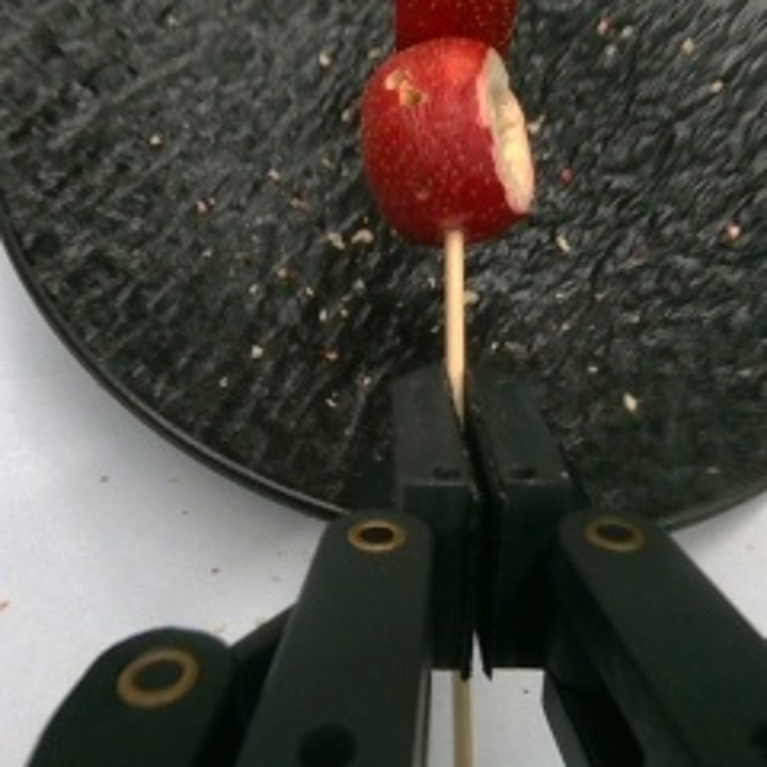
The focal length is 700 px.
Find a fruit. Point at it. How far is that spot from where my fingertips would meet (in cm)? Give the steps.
Where the fingertips would meet: pixel (443, 429), depth ~ 11.4 cm
Fruit: pixel (442, 119), depth ~ 9.2 cm
Ahead = object depth - fingertip depth = 9.2 - 11.4 = -2.2 cm
Right of the fingertips ~ -0.2 cm
Down from the fingertips ~ -4.3 cm
Total distance = sqrt(ahead**2 + right**2 + down**2) = sqrt((-2.2)**2 + (-0.2)**2 + (-4.3)**2) = 4.8 cm
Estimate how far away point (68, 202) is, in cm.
13.2
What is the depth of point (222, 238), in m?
0.141
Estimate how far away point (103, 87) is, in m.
0.146
